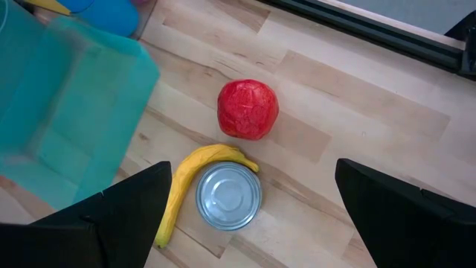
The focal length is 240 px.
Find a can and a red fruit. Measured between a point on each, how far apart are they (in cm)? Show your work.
Can: at (228, 187), depth ≈ 31.3 cm
Red fruit: at (248, 106), depth ≈ 27.6 cm
Offset in the image plane ≈ 10.2 cm
Depth offset = 31.3 - 27.6 = 3.7 cm
Straight-line distance = sqrt(offset in the image plane^2 + depth offset^2) = sqrt(10.2^2 + 3.7^2) = 10.9 cm
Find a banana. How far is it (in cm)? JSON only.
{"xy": [213, 152], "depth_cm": 32.3}
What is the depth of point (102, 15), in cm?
35.4
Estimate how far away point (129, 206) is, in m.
0.07
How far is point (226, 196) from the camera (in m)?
0.31
